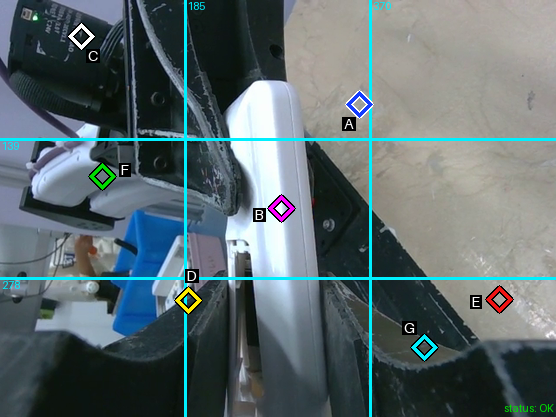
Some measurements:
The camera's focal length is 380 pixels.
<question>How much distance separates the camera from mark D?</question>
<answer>about 106 millimeters</answer>
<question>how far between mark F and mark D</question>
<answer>about 342 millimeters</answer>
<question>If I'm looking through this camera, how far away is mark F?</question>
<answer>about 401 millimeters</answer>
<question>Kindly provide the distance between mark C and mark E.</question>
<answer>about 308 millimeters</answer>
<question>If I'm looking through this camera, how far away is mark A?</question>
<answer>about 399 millimeters</answer>
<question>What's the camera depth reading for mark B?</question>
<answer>about 121 millimeters</answer>
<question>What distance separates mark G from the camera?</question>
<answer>about 72 millimeters</answer>
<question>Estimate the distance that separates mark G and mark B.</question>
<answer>about 63 millimeters</answer>
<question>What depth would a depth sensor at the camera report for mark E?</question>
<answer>about 241 millimeters</answer>
